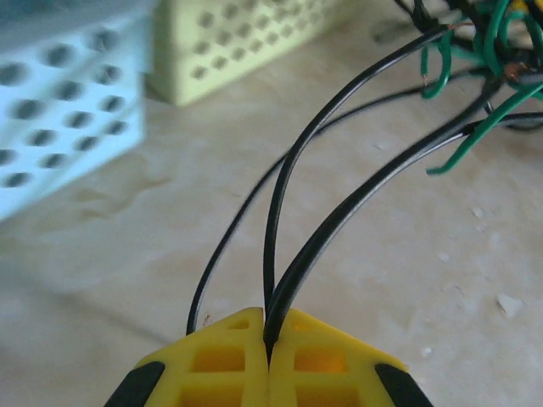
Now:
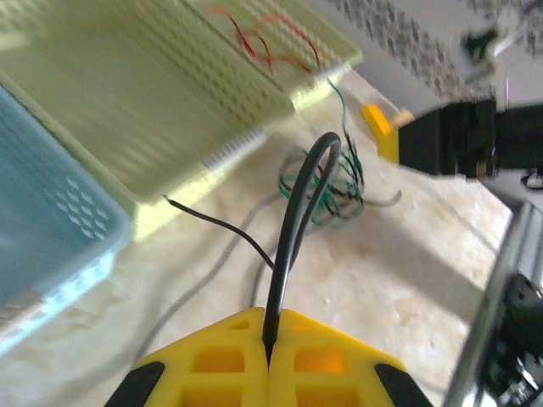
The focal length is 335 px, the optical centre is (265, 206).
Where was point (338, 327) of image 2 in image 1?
[499, 253]
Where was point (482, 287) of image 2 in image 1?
out of view
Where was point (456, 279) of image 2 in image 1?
out of view
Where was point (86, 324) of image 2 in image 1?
[105, 213]
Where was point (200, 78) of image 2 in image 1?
out of view
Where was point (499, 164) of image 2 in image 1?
moved
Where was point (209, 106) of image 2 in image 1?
out of view
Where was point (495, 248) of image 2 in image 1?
out of view
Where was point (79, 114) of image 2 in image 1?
out of view
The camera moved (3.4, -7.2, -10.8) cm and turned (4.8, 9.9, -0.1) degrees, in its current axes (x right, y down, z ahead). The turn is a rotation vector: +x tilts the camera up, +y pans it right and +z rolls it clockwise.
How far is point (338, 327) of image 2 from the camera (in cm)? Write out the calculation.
In image 1: (499, 253)
Lens distortion: small
Without the rotation = (499, 253) rotated by (-4.8, -9.9, 0.1) degrees = (424, 276)
Parallax in x = 424 - 338 = 86 px
Pixels from centre = 424 - 265 = 159 px
Depth = (focal length * move right - pixels from centre * move ahead) / parallax = (335 * 3.4 - 159 * (-10.8)) / 86 = (1139 - (-1717.2)) / 86 = 2856.2 / 86 = 33.2 cm
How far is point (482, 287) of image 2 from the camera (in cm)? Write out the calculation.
In image 1: out of view, so can't triangulate
Estimated depth: about 43.4 cm
